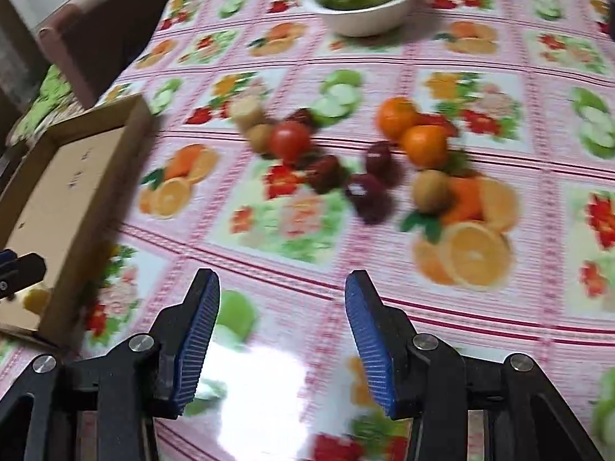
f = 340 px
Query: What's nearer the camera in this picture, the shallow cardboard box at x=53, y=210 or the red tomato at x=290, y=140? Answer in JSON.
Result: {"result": "red tomato"}
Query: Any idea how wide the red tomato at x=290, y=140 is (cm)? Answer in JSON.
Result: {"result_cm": 3.1}
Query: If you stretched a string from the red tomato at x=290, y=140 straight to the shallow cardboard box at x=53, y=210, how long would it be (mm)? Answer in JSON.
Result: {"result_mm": 292}
